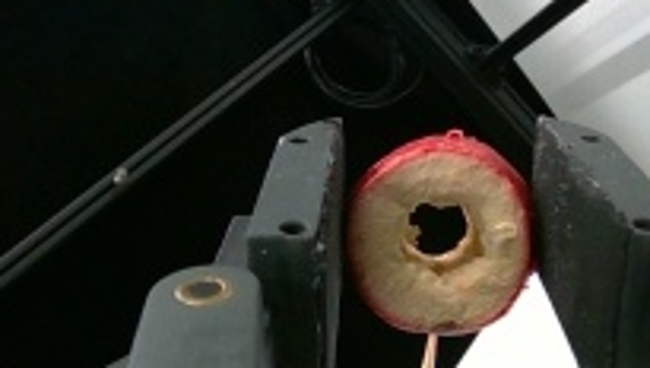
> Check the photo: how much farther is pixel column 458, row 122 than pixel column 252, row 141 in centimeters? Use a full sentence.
The depth of pixel column 458, row 122 exceeds that of pixel column 252, row 141 by 22 cm.
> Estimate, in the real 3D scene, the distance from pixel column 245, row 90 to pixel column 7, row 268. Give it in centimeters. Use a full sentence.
Measured in 3D, the distance from pixel column 245, row 90 to pixel column 7, row 268 is 55 cm.
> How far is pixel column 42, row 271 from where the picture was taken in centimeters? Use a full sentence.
Pixel column 42, row 271 appears at a camera distance of 121 cm.
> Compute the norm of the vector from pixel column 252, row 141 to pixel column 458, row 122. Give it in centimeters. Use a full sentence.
The segment joining pixel column 252, row 141 and pixel column 458, row 122 has a length of 53 cm.
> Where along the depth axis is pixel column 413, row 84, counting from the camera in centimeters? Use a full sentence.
The distance between the lens and pixel column 413, row 84 is 162 cm.
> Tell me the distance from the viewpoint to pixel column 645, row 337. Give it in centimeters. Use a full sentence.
The depth of pixel column 645, row 337 is 7 cm.
